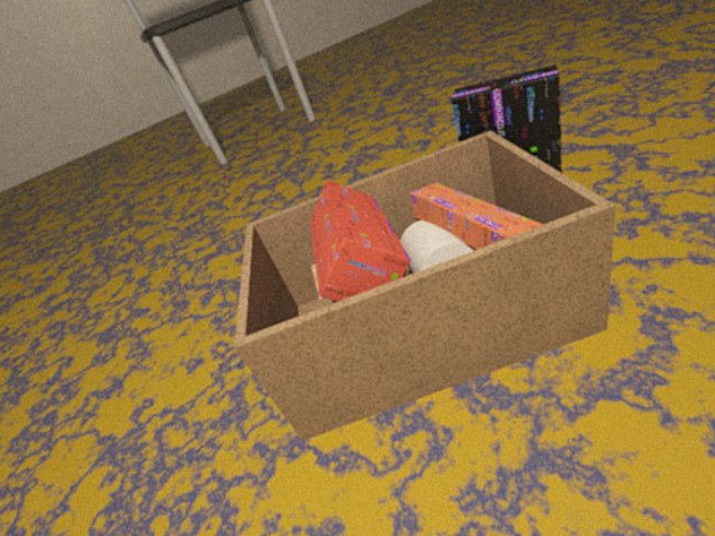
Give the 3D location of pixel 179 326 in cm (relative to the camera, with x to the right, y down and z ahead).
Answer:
(-33.1, 10.8, 75.8)

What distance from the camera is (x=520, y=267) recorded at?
0.396 m

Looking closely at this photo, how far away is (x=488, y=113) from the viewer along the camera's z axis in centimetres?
65.1

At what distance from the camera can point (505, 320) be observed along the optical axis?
433 millimetres

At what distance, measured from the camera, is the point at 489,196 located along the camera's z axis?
636mm

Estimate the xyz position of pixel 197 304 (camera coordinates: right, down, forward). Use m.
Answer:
(-0.313, 0.072, 0.797)

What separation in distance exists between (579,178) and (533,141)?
0.137 meters

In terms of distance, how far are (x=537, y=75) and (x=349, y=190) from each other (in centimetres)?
34.6

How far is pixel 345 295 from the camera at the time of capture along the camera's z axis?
16.32 inches

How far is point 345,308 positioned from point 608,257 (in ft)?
0.884

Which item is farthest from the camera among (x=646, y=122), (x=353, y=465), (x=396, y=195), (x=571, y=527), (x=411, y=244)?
(x=646, y=122)

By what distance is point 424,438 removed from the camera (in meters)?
0.439

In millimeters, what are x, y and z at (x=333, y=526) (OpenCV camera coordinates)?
(-24, 253, 398)

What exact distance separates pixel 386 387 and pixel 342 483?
10.9 cm

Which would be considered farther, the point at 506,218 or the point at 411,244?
the point at 411,244

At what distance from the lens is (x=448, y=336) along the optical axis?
431 millimetres

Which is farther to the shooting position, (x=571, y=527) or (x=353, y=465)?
(x=353, y=465)

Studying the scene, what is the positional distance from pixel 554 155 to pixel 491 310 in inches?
15.03

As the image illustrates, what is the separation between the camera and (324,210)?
519 mm

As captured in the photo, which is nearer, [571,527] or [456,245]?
[571,527]

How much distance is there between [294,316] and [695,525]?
49.8cm

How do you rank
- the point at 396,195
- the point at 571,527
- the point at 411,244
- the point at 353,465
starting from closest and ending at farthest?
1. the point at 571,527
2. the point at 353,465
3. the point at 411,244
4. the point at 396,195

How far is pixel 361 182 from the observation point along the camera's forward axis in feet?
1.931
